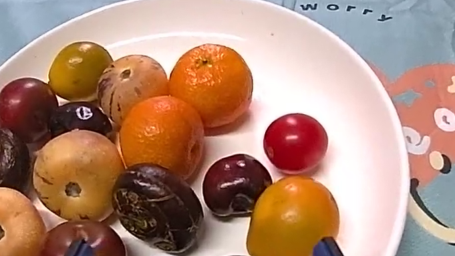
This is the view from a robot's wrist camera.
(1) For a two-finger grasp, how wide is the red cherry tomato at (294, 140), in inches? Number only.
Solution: 1.2
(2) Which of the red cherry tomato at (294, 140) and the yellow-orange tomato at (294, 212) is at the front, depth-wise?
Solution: yellow-orange tomato
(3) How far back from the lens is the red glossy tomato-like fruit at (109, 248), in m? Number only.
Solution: 0.162
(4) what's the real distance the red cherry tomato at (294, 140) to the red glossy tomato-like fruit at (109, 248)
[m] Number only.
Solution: 0.098
